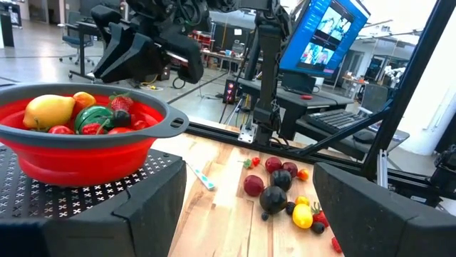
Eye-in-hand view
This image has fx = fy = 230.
In cm, what are the coordinates of the berry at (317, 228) in a camera-aligned frame (x forward, y left, z up) whose origin is the gripper's fingertip point?
Answer: (35.4, -16.7, -17.8)
